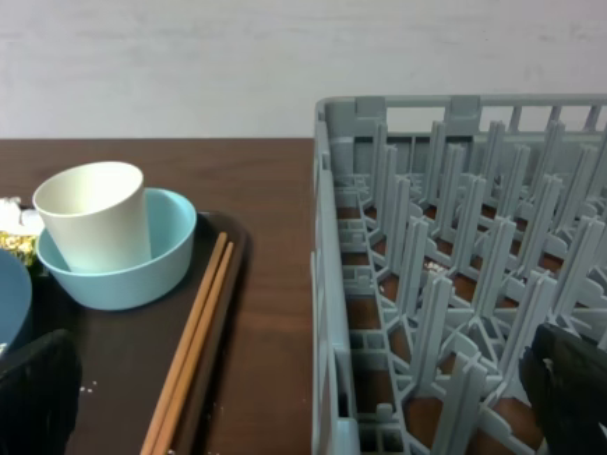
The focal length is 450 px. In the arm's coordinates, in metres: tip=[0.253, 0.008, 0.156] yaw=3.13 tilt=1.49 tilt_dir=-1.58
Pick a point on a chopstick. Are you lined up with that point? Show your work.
Chopstick: pixel (197, 307)
Where the gripper would land if lowered straight down: below the image
Error right in the image ≈ -0.080 m
Error up in the image ≈ 0.187 m
Image right, in the arm's axes = (cos(yaw), sin(yaw)) = (cos(3.13), sin(3.13)) = (-1.000, 0.012)
Image up, in the arm's axes = (-sin(yaw), cos(yaw)) = (-0.012, -1.000)
Move = error right * image right + error up * image up = -0.080 * (-1.000, 0.012) + 0.187 * (-0.012, -1.000) = (0.078, -0.188) m
New position = tip + move = (0.253, 0.008) + (0.078, -0.188) = (0.331, -0.180) m
Distance to move = sqrt(0.078^2 + (-0.188)^2) = 0.204 m
Lined up (within 0.02 m)? 0.204 >= 0.02, so no
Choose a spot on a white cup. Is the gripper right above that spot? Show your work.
White cup: pixel (98, 250)
Where the gripper would land if lowered straight down: below the image
Error right in the image ≈ -0.141 m
Error up in the image ≈ 0.188 m
Image right, in the arm's axes = (cos(yaw), sin(yaw)) = (cos(3.13), sin(3.13)) = (-1.000, 0.012)
Image up, in the arm's axes = (-sin(yaw), cos(yaw)) = (-0.012, -1.000)
Move = error right * image right + error up * image up = -0.141 * (-1.000, 0.012) + 0.188 * (-0.012, -1.000) = (0.139, -0.190) m
New position = tip + move = (0.253, 0.008) + (0.139, -0.190) = (0.392, -0.182) m
Distance to move = sqrt(0.139^2 + (-0.190)^2) = 0.235 m
Lined up (within 0.02 m)? 0.235 >= 0.02, so no
